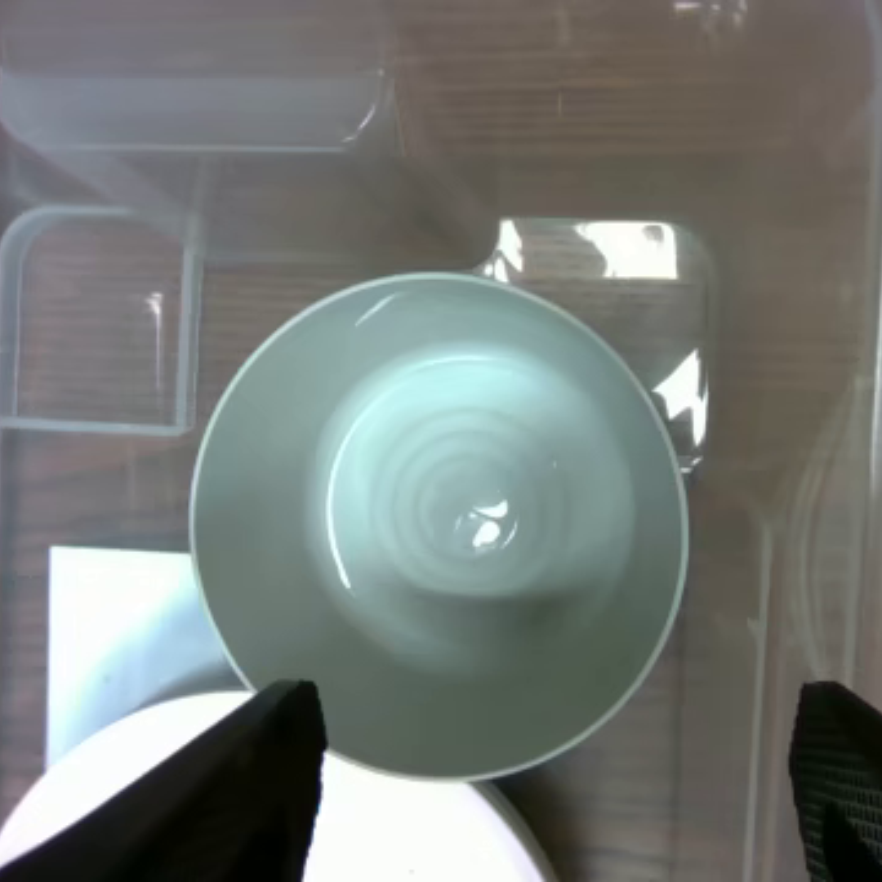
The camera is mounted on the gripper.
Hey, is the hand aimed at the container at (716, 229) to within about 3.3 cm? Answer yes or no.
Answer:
no
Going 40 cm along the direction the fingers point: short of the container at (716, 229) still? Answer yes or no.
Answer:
no
